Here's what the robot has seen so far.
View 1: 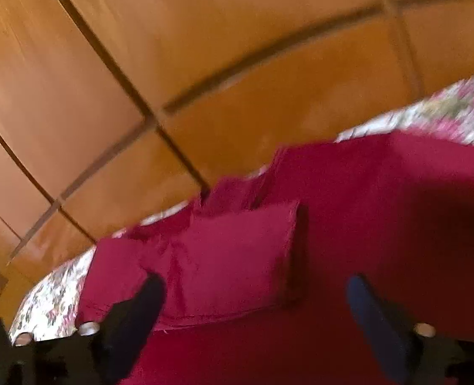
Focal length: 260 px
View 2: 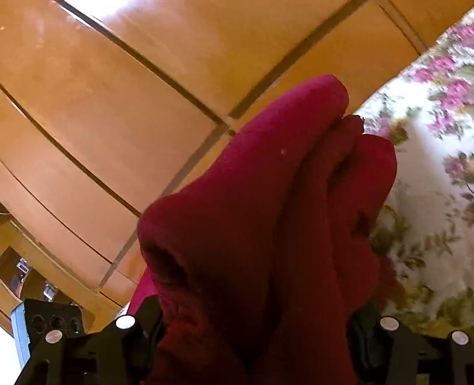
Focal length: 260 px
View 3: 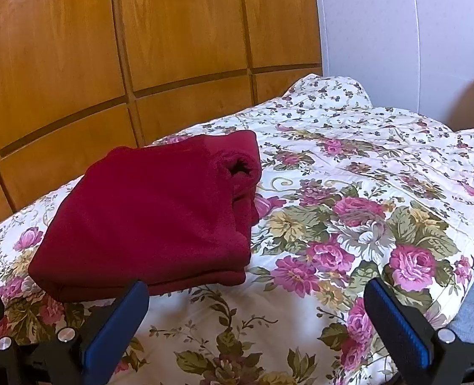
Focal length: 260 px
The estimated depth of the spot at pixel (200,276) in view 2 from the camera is 66 mm.
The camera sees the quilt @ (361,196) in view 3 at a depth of 301 mm.
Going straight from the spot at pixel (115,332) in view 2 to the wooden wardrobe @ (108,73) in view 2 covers 585 mm.
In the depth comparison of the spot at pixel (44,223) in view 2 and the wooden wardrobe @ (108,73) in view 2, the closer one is the wooden wardrobe @ (108,73) in view 2.
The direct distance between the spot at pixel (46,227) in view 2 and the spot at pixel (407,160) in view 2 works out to 1254 mm.
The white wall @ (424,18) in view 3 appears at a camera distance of 554 mm.
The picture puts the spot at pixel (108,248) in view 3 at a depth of 186 mm.
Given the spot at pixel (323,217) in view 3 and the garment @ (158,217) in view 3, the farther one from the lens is the spot at pixel (323,217) in view 3.
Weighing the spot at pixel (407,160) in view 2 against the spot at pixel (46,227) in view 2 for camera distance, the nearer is the spot at pixel (407,160) in view 2.
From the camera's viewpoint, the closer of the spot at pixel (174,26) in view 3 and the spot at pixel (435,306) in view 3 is the spot at pixel (435,306) in view 3.
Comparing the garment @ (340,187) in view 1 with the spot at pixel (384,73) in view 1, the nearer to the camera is the garment @ (340,187) in view 1.
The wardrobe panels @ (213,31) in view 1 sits 314 mm from the camera.
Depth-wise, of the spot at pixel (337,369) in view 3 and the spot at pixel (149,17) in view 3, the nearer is the spot at pixel (337,369) in view 3.
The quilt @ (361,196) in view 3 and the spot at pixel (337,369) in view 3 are 220 mm apart.
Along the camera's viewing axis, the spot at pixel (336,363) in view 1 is 128 mm out.
